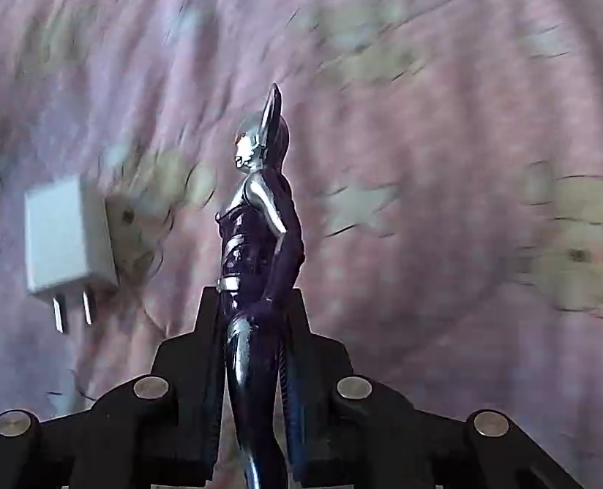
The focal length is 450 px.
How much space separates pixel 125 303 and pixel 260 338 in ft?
0.307

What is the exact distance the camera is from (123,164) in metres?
0.191

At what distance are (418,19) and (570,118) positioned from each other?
0.093 metres

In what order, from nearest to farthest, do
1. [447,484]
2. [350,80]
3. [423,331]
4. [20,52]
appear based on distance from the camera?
1. [447,484]
2. [423,331]
3. [350,80]
4. [20,52]

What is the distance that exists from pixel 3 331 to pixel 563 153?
0.262 metres

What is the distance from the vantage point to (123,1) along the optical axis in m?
0.235

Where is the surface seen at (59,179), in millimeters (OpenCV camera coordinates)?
(-115, -29, 191)

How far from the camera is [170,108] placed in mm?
200

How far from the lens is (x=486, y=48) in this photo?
0.199m

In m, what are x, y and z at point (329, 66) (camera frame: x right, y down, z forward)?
(0.015, -0.083, 0.202)

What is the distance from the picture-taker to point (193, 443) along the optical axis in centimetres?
7.3

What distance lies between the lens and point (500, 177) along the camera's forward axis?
17.5 centimetres

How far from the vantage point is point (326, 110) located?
193mm

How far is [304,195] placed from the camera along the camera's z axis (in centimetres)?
18.0

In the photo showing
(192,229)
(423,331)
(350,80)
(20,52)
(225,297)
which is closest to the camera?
(225,297)

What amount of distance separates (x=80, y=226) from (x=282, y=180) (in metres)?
0.093

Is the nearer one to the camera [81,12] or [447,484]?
[447,484]

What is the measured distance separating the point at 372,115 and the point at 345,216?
50mm

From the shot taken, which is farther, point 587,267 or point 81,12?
point 81,12

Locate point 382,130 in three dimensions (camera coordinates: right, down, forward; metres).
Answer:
(0.035, -0.048, 0.188)

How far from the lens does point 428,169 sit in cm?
17.9

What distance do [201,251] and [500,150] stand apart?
0.436ft
